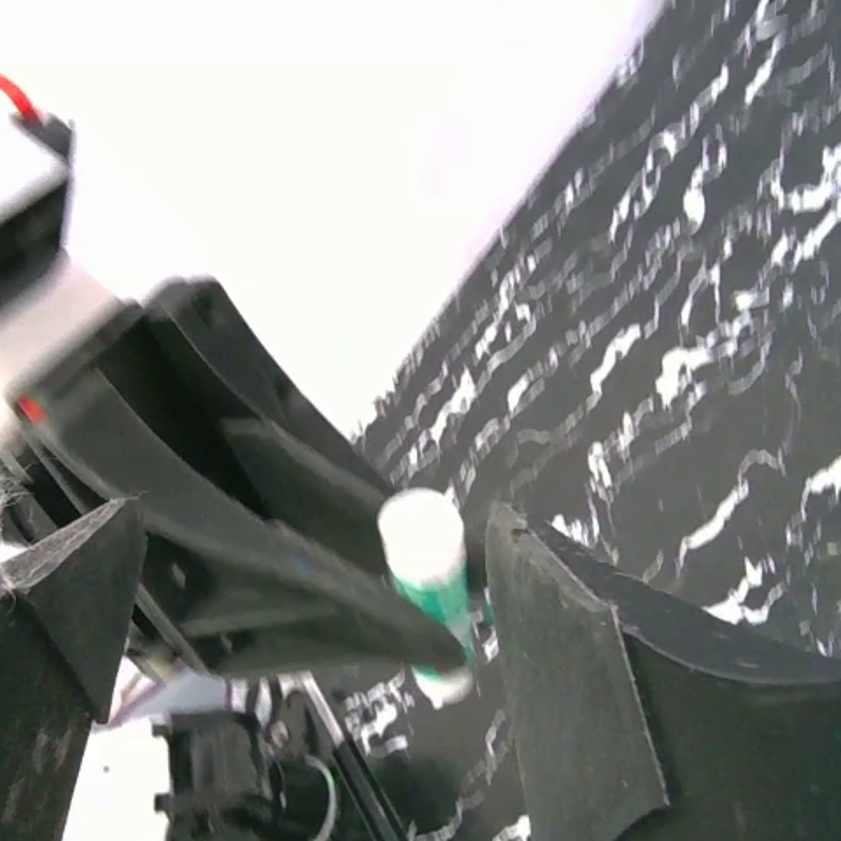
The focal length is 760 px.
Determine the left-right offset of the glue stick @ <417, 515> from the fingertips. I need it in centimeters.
Just about 2.5 centimeters right.
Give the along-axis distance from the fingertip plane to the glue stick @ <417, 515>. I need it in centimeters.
It's 2.5 centimeters.
